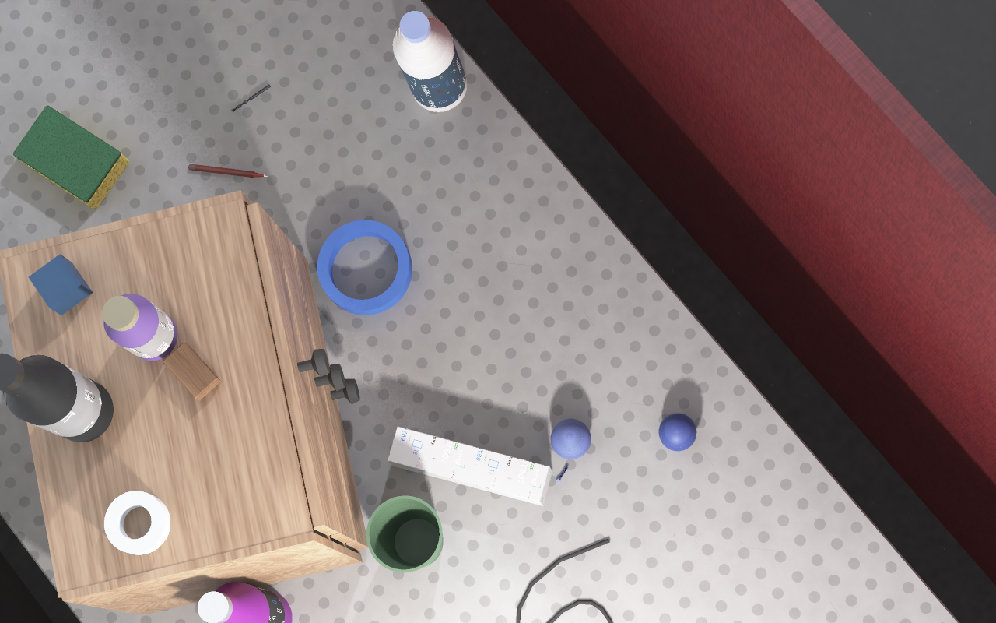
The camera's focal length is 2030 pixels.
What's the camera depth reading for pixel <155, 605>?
The depth is 210 cm.
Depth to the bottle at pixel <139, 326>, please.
Around 184 cm.
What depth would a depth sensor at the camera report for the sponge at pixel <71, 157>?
About 223 cm from the camera.
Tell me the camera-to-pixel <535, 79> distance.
Roughly 288 cm.
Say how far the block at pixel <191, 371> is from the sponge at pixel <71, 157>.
That's roughly 43 cm.
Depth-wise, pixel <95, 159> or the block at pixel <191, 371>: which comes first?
That would be the block at pixel <191, 371>.
